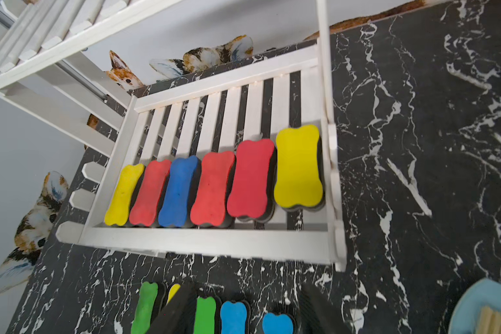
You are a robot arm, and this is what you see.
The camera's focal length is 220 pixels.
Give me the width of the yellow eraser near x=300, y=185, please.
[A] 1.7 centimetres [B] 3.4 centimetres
[B]

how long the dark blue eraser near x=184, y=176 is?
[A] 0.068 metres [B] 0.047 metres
[A]

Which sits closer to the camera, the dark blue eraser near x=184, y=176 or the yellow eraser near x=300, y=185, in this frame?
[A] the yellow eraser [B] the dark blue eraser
[A]

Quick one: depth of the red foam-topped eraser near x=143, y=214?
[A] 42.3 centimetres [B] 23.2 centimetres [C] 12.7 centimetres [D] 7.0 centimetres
[B]

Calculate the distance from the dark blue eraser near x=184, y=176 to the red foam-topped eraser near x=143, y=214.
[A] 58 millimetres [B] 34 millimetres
[A]

